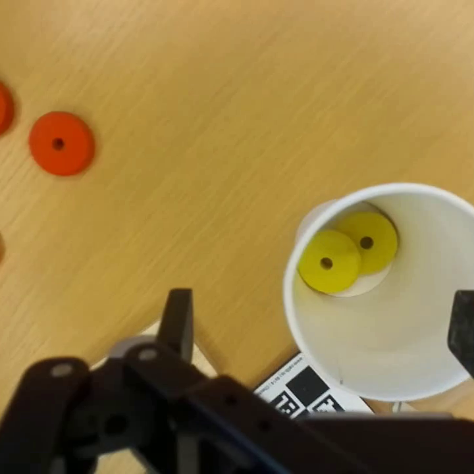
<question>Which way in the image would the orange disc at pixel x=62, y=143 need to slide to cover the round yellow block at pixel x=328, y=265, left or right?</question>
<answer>right</answer>
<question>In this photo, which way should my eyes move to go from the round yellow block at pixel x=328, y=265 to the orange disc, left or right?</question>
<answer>left</answer>
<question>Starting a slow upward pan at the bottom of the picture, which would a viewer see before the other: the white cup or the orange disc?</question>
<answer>the white cup</answer>
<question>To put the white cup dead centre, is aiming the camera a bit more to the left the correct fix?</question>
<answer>no</answer>
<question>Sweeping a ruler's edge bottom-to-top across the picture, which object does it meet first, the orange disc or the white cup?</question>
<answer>the white cup</answer>
